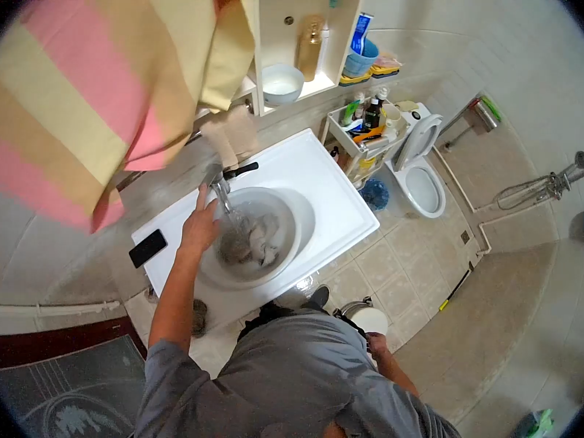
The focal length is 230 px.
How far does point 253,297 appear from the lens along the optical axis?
2.244 feet

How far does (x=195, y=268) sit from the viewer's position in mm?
414

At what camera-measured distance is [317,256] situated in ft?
2.39

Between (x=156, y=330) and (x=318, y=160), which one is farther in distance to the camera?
(x=318, y=160)

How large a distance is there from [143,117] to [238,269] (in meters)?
0.58

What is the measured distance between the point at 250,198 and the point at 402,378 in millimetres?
737

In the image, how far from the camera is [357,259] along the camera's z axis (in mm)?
1574

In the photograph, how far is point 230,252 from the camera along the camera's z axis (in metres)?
0.75

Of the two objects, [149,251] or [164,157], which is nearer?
[164,157]

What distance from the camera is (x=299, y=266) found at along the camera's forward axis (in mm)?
717

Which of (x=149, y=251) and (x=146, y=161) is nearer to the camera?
(x=146, y=161)

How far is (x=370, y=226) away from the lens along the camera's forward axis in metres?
0.76

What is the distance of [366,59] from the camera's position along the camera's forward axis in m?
0.40

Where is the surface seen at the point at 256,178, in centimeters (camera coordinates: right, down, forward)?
(-12.5, -14.2, 77.2)

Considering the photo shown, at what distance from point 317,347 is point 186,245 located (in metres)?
0.34

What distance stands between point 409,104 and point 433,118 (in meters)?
0.16

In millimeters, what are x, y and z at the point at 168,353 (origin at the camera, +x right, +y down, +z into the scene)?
(-211, 229, 289)

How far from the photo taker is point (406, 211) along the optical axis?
1761mm

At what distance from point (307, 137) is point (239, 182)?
311mm

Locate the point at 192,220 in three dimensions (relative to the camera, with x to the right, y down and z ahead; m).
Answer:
(-0.235, 0.005, 0.496)

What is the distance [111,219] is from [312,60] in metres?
0.56
